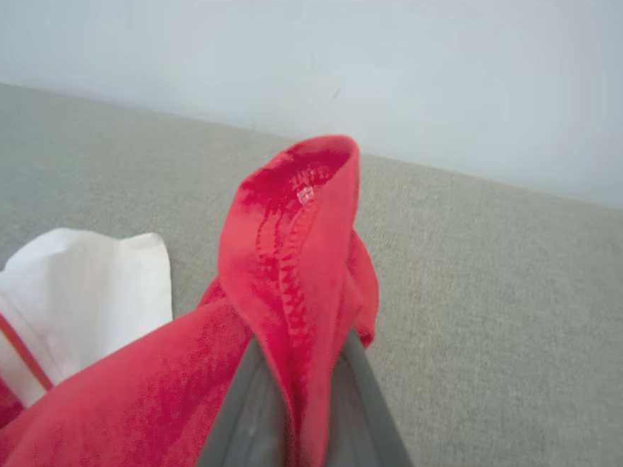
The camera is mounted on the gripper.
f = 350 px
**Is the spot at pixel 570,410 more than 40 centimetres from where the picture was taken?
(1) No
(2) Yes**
1

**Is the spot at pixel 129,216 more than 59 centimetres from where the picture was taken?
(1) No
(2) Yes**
1

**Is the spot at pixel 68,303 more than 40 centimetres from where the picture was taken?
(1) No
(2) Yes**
1

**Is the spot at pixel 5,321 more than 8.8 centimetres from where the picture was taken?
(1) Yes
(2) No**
1

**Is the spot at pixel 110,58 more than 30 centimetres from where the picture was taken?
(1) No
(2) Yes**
2

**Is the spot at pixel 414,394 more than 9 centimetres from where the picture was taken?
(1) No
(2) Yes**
2

